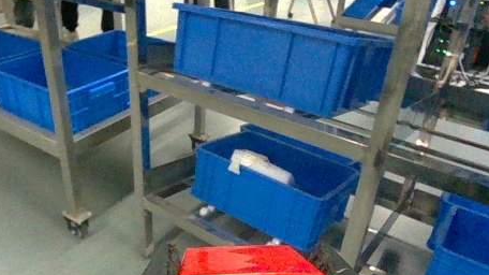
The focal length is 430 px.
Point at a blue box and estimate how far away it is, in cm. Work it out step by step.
Position in the image: (322, 71)
Edge pixels: (270, 99), (284, 20)
Apparent size = sqrt((284 - 270)^2 + (99 - 20)^2) = 80 px
Real size: about 17.5 cm
Depth = focal length * real size / apparent size = 430 * 17.5 / 80 = 94.1 cm
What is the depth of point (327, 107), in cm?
92.1
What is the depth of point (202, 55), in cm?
107.9
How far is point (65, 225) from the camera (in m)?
1.651
